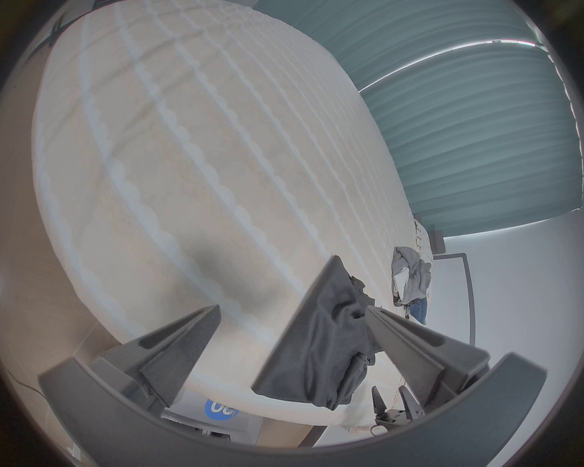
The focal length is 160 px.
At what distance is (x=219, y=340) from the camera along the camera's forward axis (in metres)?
0.130

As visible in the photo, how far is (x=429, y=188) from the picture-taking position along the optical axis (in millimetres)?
1188

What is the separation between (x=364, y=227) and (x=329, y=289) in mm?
227

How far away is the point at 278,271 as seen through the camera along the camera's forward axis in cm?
19.2

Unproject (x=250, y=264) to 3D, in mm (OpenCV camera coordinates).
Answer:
(-44, 34, 169)

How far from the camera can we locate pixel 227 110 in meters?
0.171

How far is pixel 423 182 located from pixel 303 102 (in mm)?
1542

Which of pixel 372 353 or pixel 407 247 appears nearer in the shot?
pixel 372 353

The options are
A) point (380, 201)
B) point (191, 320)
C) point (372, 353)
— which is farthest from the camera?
point (380, 201)

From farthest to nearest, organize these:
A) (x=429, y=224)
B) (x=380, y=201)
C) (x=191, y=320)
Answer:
(x=429, y=224)
(x=380, y=201)
(x=191, y=320)

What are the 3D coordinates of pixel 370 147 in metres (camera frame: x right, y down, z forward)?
(0.342, -0.368, 0.580)

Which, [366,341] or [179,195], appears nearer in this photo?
[179,195]

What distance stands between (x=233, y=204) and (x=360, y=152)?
484 millimetres

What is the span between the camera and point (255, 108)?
20.1 centimetres

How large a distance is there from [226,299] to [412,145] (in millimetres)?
1677

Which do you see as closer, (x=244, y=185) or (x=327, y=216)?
(x=244, y=185)

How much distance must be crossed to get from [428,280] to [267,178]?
2.267 feet

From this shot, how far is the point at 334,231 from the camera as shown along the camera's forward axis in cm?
28.4

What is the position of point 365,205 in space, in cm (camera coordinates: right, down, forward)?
(20.5, -7.7, 40.5)

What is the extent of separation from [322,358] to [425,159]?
1.674 meters

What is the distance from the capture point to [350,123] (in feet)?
1.532

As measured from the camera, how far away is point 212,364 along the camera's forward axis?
0.391ft

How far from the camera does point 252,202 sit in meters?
0.181
